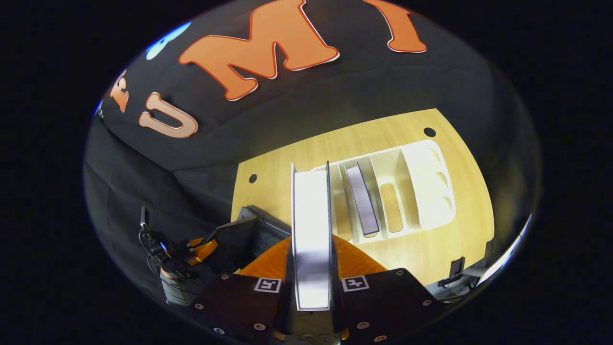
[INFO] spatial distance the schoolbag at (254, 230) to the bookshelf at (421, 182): 0.58 m
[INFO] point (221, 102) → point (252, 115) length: 0.14 m
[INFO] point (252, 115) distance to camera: 0.50 m
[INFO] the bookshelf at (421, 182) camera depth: 0.29 m
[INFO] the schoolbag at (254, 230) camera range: 0.54 m
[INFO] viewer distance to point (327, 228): 0.12 m
